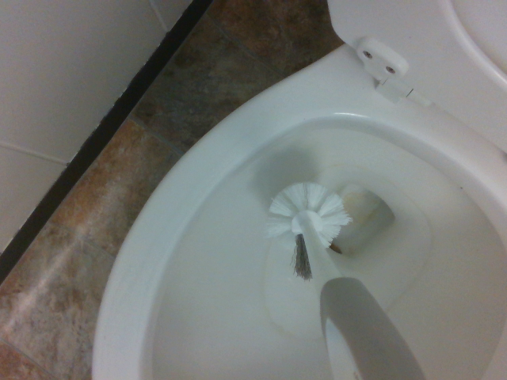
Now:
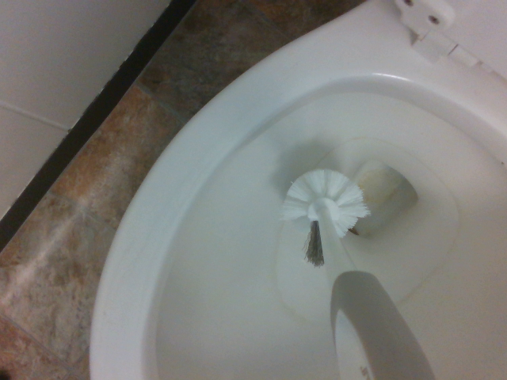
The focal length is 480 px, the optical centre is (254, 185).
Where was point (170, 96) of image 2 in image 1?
[162, 127]
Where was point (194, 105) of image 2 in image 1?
[185, 135]
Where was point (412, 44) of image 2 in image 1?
[375, 87]
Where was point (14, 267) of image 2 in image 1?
[16, 295]
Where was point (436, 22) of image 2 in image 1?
[393, 71]
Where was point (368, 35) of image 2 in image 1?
[337, 80]
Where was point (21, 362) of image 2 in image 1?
out of view
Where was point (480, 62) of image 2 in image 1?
[433, 103]
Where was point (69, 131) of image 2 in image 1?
[67, 164]
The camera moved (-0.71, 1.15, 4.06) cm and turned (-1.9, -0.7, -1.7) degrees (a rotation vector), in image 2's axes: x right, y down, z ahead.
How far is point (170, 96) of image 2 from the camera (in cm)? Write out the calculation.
Same point in image 1: (162, 127)
Lens distortion: small
Without the rotation = (162, 127) rotated by (1.9, 0.7, 1.7) degrees = (170, 108)
Disparity in y = 108 − 96 = 12 px
Pixels from centre = 108 − 185 = -77 px
Depth = (focal length × move down − pixels from centre × move ahead) / disparity = (480 × 1.15 − (-77) × 4.06) / 12 = (552 − (-312.62)) / 12 = 864.62 / 12 = 72.1 cm
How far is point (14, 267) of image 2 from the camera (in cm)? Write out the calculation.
Same point in image 1: (16, 295)
Lens distortion: small
Without the rotation = (16, 295) rotated by (1.9, 0.7, 1.7) degrees = (22, 271)
Disparity in x = 22 − 14 = 8 px, too small to triangulate
Depth by eye ≈ 71.5 cm
